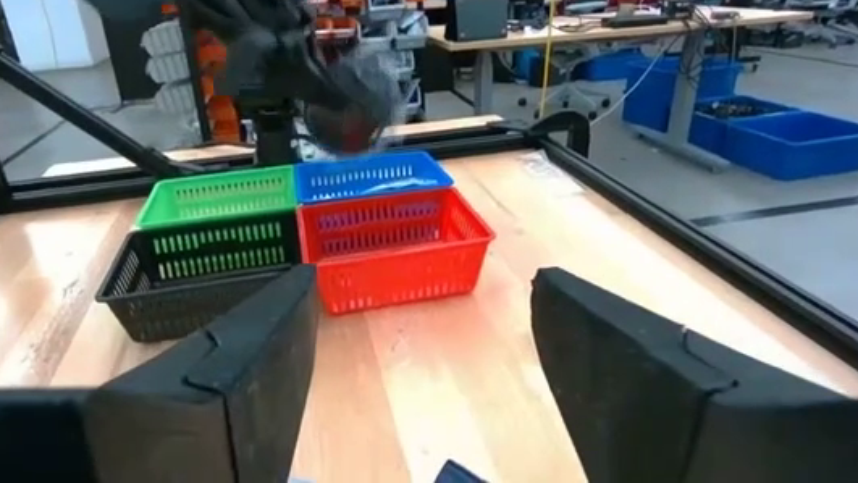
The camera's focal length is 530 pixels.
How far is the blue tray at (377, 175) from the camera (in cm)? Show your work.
Physical size ≈ 15.1 cm
Opposite edges: (297, 184), (441, 167)
Size in the image = √((441 − 297)² + (184 − 167)²) = 145 px
Distance from the camera = focal length × physical size ÷ size in the image = 530 × 15.1 ÷ 145 = 55.2 cm
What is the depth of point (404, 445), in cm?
30.5
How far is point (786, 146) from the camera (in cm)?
240.5
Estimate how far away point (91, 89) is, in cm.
399.2
